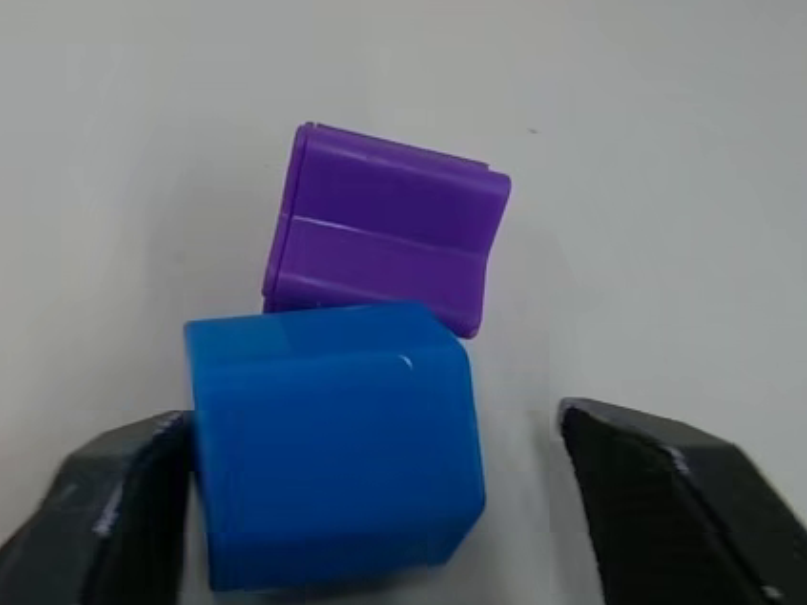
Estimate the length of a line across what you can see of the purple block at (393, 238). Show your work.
Real span ~ 3.0 cm
Edges: (280, 214), (487, 259)
Span in the image = sqrt((487 - 280)**2 + (259 - 214)**2) = 212 px
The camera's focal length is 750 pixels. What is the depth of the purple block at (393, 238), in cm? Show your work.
Distance from the camera = focal length * real span / span in the image = 750 * 3.0 / 212 = 10.6 cm
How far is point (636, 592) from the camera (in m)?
0.09
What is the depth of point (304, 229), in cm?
10.5
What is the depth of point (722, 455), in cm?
7.7
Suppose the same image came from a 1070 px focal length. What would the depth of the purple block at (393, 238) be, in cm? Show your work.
Distance from the camera = focal length * real span / span in the image = 1070 * 3.0 / 212 = 15.1 cm
